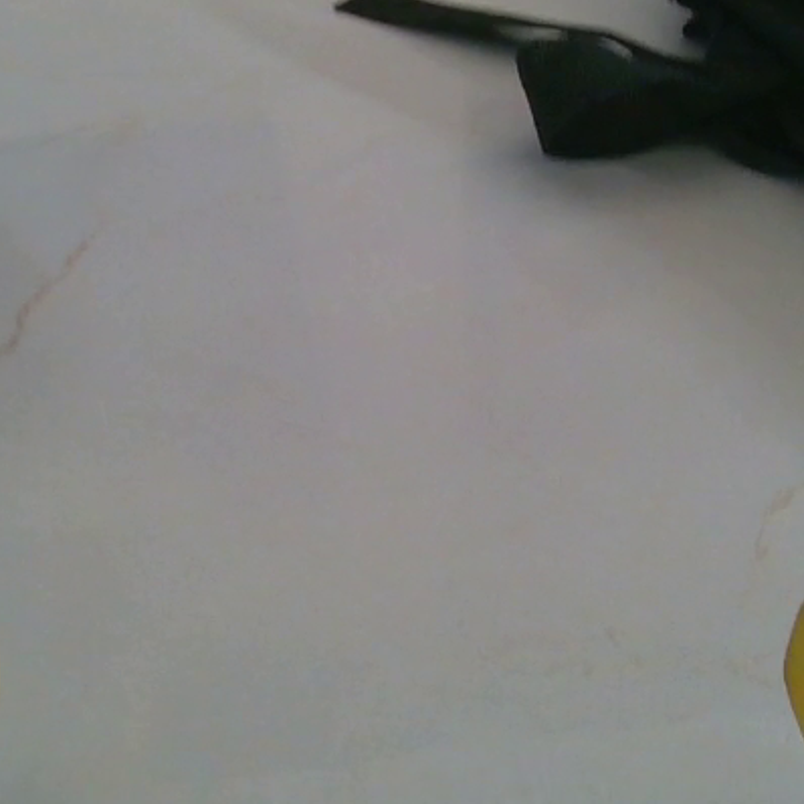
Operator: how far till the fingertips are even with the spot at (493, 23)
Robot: 253 millimetres
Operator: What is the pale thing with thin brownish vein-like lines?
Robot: A marble-look surface
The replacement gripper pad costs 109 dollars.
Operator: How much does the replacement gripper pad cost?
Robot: 109 dollars
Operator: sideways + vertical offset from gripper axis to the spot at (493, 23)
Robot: right 42 millimetres, then up 52 millimetres
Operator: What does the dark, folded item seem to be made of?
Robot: Fabric
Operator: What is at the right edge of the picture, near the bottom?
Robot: Part of a yellow object with a curved edge
